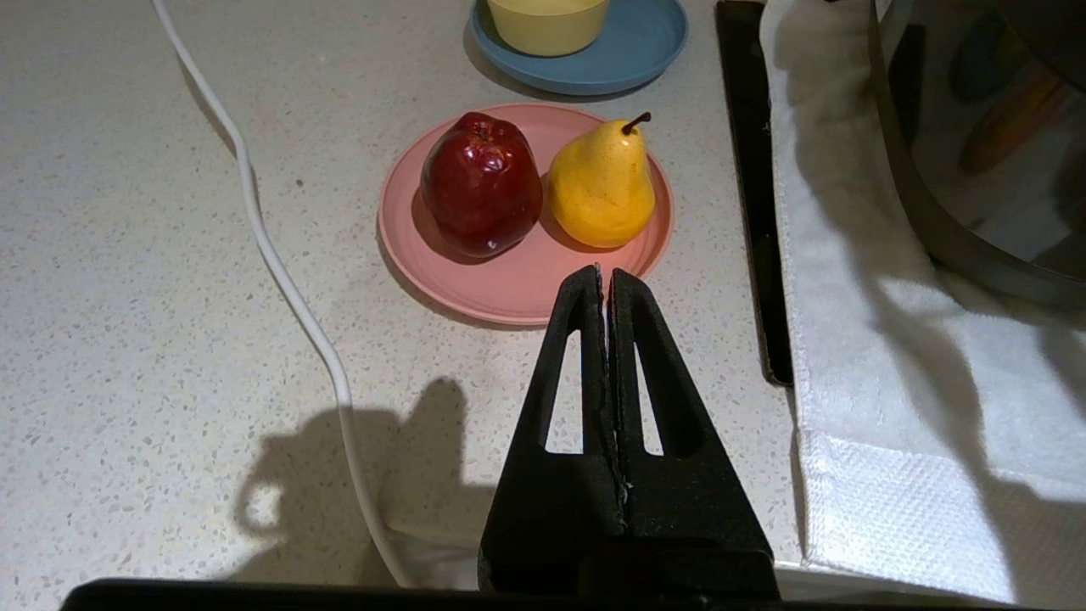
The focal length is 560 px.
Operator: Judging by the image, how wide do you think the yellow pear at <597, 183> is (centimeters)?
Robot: about 6.5 centimeters
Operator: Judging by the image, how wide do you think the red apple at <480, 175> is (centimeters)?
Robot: about 6.9 centimeters
